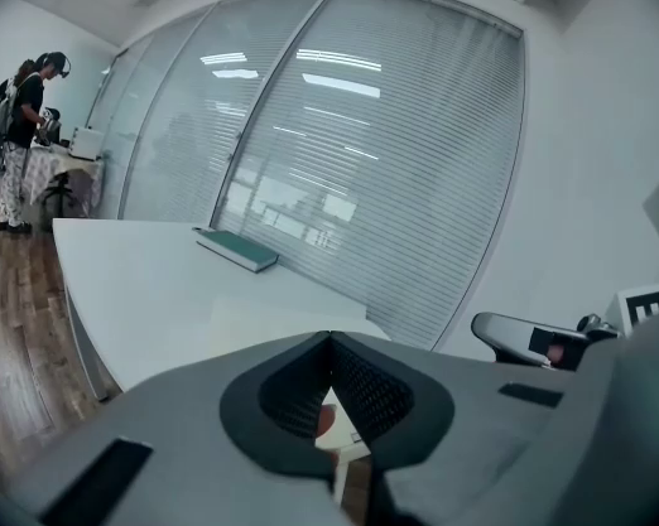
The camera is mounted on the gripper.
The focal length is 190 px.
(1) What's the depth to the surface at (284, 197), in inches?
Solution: Approximately 27.0 in
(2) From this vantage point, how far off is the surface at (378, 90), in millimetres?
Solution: Approximately 537 mm
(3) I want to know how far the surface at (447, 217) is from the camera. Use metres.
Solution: Approximately 0.568 m
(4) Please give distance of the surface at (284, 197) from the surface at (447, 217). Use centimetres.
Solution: Approximately 59.1 cm
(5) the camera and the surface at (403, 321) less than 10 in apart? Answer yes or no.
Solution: No
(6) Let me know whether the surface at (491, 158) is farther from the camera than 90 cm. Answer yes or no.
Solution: No
